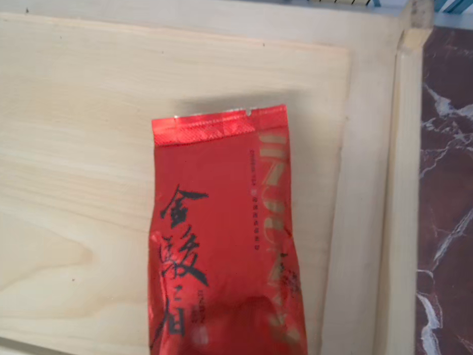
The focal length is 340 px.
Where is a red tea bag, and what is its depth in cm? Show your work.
Position in the image: (228, 343)
Edges: (149, 268), (297, 260)
Size in pixels = sqrt((297 - 149)**2 + (268 - 260)**2) = 148 px
True size ~ 5.3 cm
Distance = focal length * true size / size in pixels = 340 * 5.3 / 148 = 12.2 cm
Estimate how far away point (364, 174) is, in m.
0.141
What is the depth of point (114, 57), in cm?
17.0
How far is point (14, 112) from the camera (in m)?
0.167
